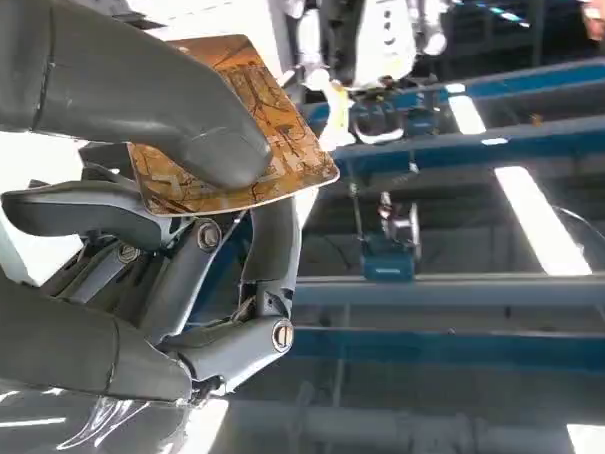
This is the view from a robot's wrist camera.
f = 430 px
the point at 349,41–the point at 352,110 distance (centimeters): 34
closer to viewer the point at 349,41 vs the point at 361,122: point at 349,41
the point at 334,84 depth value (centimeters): 188
